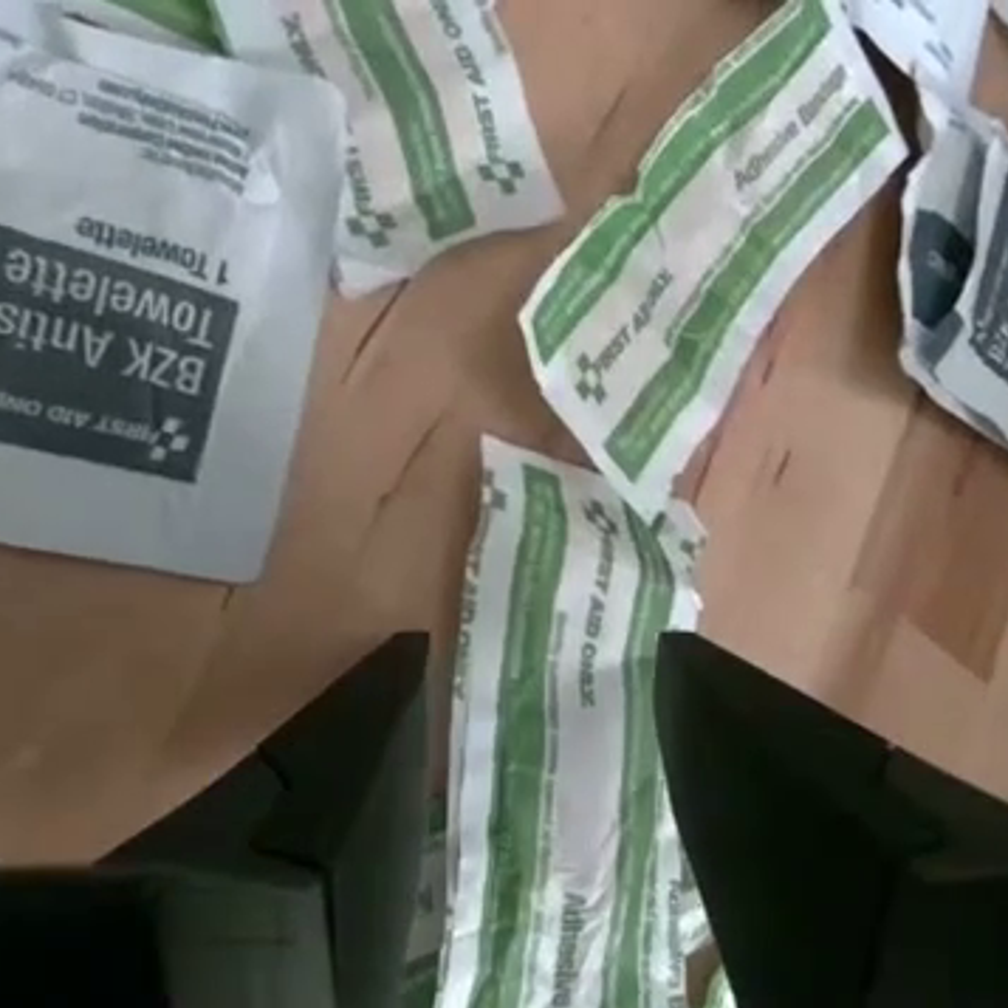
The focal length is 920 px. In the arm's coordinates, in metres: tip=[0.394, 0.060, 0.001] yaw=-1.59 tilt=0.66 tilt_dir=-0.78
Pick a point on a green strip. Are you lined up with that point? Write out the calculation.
Green strip: pixel (698, 334)
Going straight down, the gripper lands at: (526, 667)
Gap right in the image ≈ 0.027 m
Gap up in the image ≈ 0.046 m
Image right, in the arm's axes = (cos(yaw), sin(yaw)) = (cos(-1.59), sin(-1.59)) = (-0.019, -1.000)
Image up, in the arm's axes = (-sin(yaw), cos(yaw)) = (1.000, -0.019)
Move = gap right × image right + gap up × image up = 0.027 × (-0.019, -1.000) + 0.046 × (1.000, -0.019) = (0.045, -0.028) m
New position = tip + move = (0.394, 0.060) + (0.045, -0.028) = (0.439, 0.032) m
Length of the move = √(0.045² + (-0.028)²) = 0.053 m
Lined up (within 0.02 m)? 0.053 ≥ 0.02, so no
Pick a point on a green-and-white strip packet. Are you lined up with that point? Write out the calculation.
Green-and-white strip packet: pixel (775, 153)
Going straight down, the gripper lands at: (526, 667)
Gap right in the image ≈ 0.043 m
Gap up in the image ≈ 0.075 m
Image right, in the arm's axes = (cos(yaw), sin(yaw)) = (cos(-1.59), sin(-1.59)) = (-0.019, -1.000)
Image up, in the arm's axes = (-sin(yaw), cos(yaw)) = (1.000, -0.019)
Move = gap right × image right + gap up × image up = 0.043 × (-0.019, -1.000) + 0.075 × (1.000, -0.019) = (0.074, -0.044) m
New position = tip + move = (0.394, 0.060) + (0.074, -0.044) = (0.468, 0.016) m
Length of the move = √(0.074² + (-0.044)²) = 0.086 m
Lined up (within 0.02 m)? 0.086 ≥ 0.02, so no
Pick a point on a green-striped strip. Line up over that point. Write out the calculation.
Green-striped strip: pixel (410, 80)
Going straight down, the gripper lands at: (526, 667)
Gap right in the image ≈ -0.018 m
Gap up in the image ≈ 0.069 m
Image right, in the arm's axes = (cos(yaw), sin(yaw)) = (cos(-1.59), sin(-1.59)) = (-0.019, -1.000)
Image up, in the arm's axes = (-sin(yaw), cos(yaw)) = (1.000, -0.019)
Move = gap right × image right + gap up × image up = -0.018 × (-0.019, -1.000) + 0.069 × (1.000, -0.019) = (0.069, 0.017) m
New position = tip + move = (0.394, 0.060) + (0.069, 0.017) = (0.463, 0.077) m
Length of the move = √(0.069² + 0.017²) = 0.071 m
Lined up already (within 0.02 m)? 0.071 ≥ 0.02, so no
